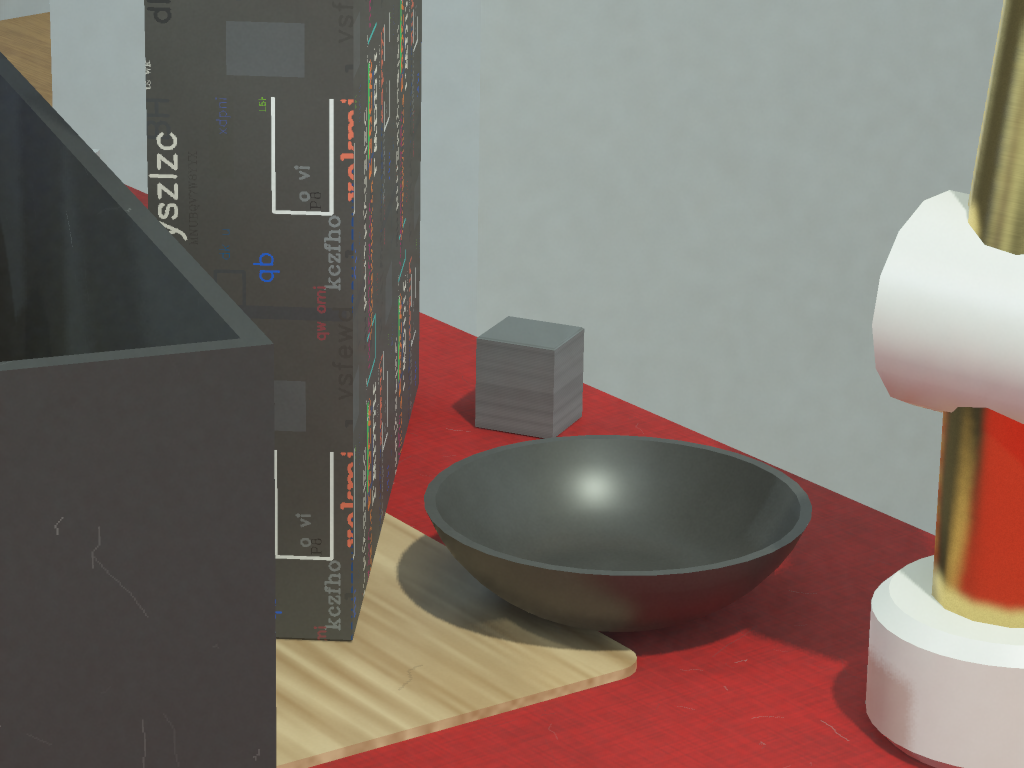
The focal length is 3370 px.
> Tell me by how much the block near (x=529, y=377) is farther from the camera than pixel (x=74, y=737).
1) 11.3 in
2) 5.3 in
1
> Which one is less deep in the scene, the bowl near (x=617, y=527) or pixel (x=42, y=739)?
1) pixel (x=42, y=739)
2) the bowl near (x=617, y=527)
1
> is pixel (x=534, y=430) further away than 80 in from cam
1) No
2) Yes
1
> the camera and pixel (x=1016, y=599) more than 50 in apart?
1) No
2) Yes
1
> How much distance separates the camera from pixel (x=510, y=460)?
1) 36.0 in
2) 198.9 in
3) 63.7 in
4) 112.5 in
1
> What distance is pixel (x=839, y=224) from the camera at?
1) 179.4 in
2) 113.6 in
2
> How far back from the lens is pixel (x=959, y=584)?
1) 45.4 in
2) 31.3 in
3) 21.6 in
2
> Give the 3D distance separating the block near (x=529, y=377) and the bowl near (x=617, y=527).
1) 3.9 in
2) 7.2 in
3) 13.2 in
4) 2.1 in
1
